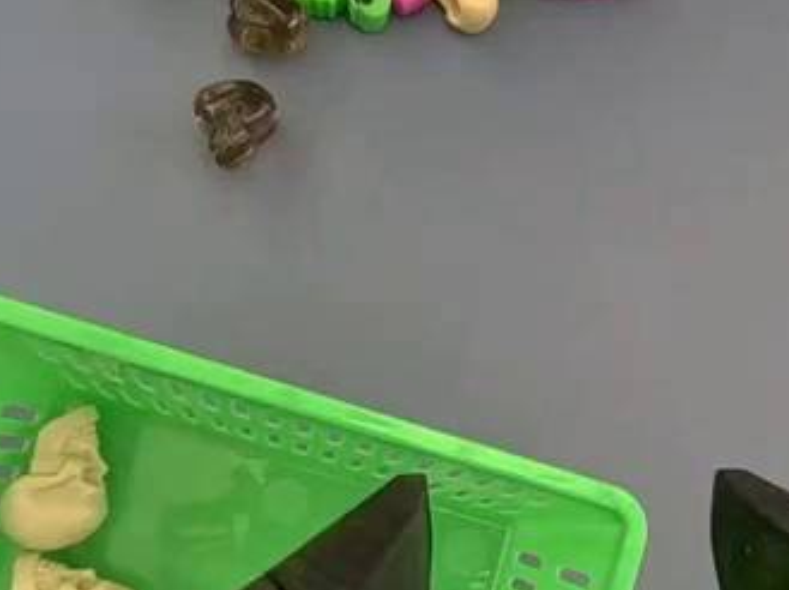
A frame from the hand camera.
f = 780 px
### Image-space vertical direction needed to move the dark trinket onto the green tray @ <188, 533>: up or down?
down

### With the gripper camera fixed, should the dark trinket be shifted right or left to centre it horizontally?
right

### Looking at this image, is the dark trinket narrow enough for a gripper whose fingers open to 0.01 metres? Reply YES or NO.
NO

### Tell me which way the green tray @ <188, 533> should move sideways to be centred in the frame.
right

